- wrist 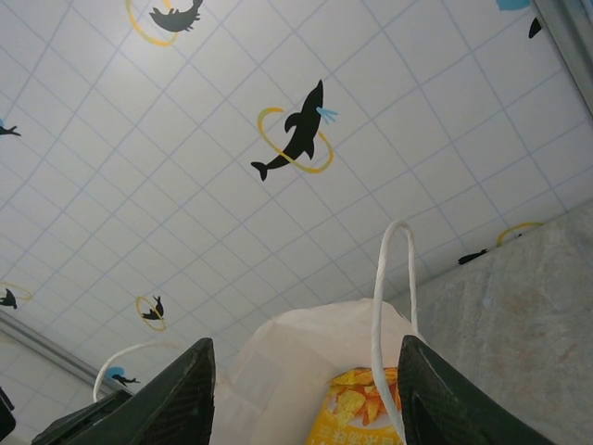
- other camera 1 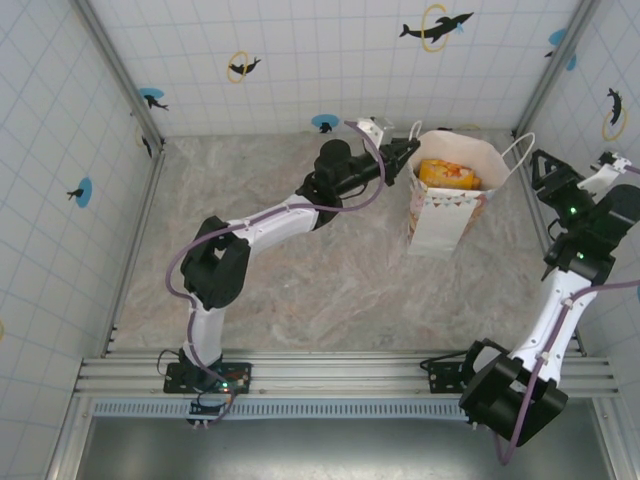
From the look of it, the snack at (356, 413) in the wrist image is 31 cm from the camera.
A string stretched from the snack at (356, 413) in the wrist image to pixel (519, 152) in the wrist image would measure 43 cm.
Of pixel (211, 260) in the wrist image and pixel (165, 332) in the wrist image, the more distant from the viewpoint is pixel (165, 332) in the wrist image.
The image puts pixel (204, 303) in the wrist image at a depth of 77 cm.
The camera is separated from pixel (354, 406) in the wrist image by 31 cm.
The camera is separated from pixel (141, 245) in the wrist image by 71 cm.
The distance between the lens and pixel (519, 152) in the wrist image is 51 cm.
